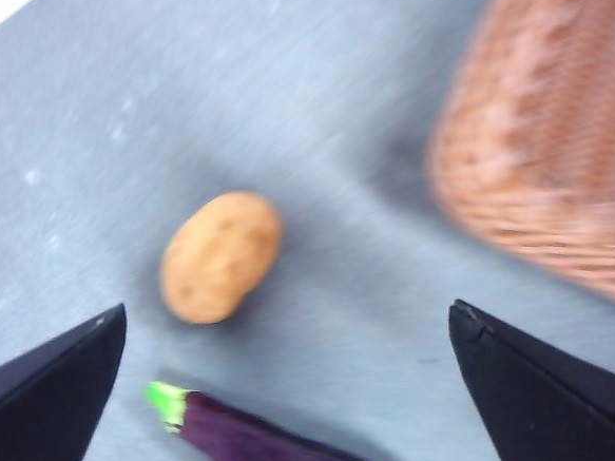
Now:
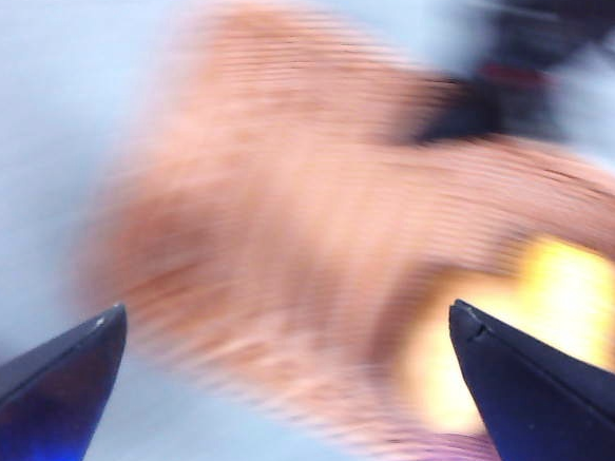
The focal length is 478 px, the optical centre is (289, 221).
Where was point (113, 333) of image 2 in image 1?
on the gripper
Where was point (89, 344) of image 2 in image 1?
on the gripper
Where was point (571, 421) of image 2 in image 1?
on the gripper
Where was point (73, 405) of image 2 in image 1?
on the gripper
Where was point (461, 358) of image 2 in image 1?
on the gripper
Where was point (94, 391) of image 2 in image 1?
on the gripper
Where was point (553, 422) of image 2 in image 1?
on the gripper
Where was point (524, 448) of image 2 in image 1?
on the gripper
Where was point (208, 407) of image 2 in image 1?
hidden
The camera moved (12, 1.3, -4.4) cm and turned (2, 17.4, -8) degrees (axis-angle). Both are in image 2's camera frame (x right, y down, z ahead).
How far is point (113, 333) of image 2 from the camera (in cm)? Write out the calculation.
Same point in image 1: it moves with the camera, so can't triangulate
Depth ≈ 10.7 cm
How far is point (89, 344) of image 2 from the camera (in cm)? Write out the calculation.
Same point in image 1: it moves with the camera, so can't triangulate
Depth ≈ 9.7 cm
